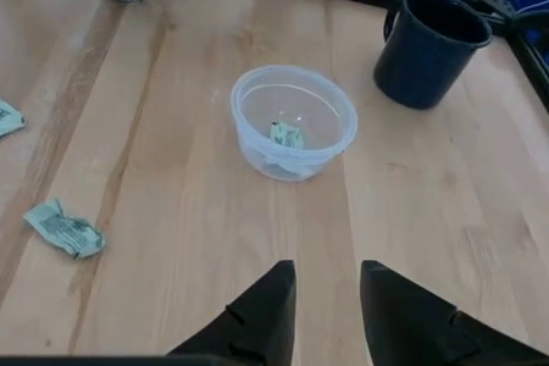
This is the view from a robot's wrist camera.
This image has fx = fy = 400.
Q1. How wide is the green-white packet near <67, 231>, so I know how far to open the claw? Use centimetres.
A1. 2.2 cm

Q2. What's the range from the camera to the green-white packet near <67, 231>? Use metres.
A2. 0.265 m

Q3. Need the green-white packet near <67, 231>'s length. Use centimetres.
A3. 5.4 cm

